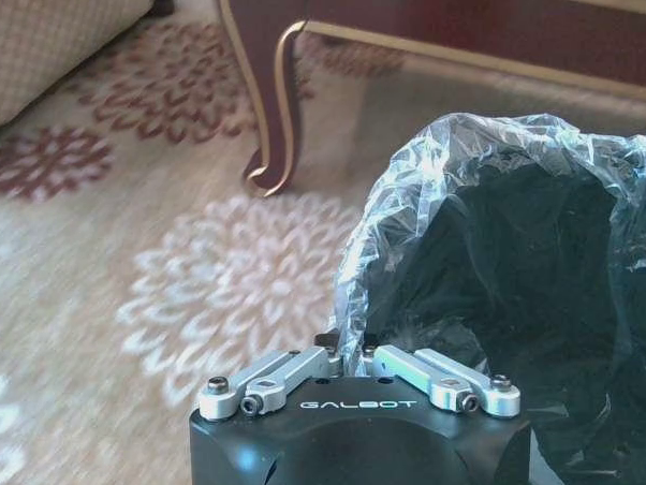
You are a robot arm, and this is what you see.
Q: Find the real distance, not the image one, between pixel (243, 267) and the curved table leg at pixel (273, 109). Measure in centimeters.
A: 25.7 centimeters
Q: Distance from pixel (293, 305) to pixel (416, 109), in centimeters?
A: 64.0 centimeters
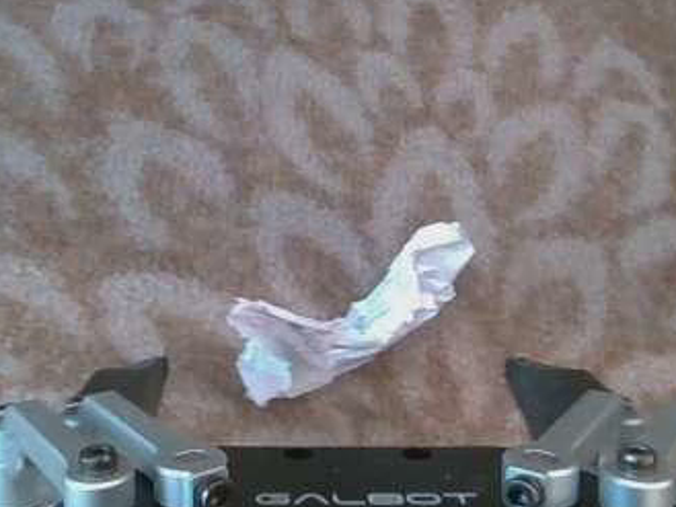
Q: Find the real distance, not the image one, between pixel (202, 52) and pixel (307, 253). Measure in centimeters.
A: 9.2 centimeters
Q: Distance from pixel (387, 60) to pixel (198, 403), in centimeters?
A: 15.9 centimeters
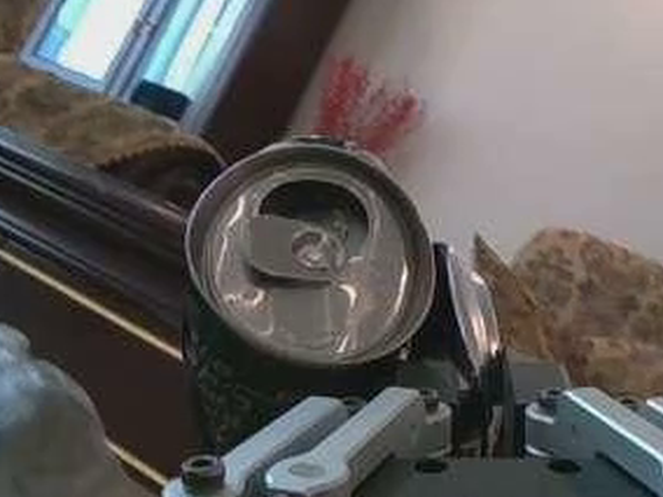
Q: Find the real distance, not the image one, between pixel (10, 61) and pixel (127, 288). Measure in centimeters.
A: 133.3 centimeters
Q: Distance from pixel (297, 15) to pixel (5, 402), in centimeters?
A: 289.5 centimeters
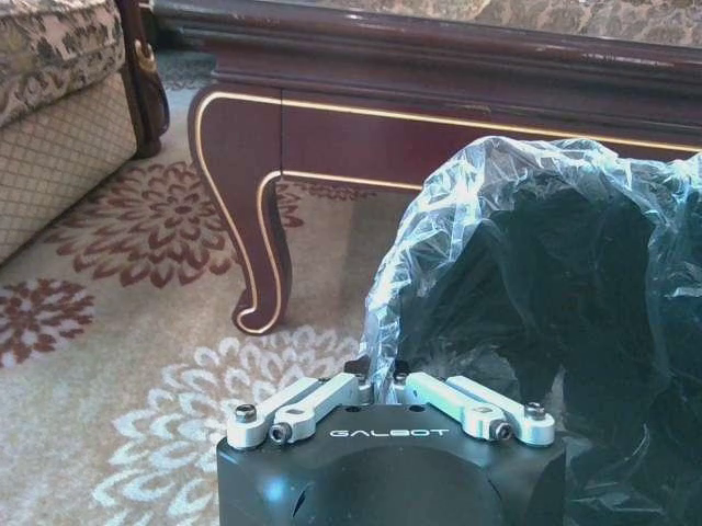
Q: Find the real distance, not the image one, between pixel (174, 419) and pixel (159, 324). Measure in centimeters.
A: 20.7 centimeters
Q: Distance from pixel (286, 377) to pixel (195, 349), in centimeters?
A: 17.1 centimeters
